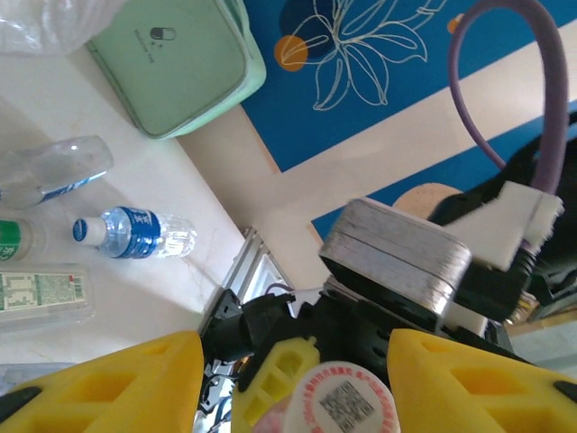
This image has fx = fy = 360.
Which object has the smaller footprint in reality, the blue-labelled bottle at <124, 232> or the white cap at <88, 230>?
white cap
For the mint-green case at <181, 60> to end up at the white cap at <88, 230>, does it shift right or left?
left
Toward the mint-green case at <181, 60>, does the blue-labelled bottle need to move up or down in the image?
up
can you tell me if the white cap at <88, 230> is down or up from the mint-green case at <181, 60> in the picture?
down
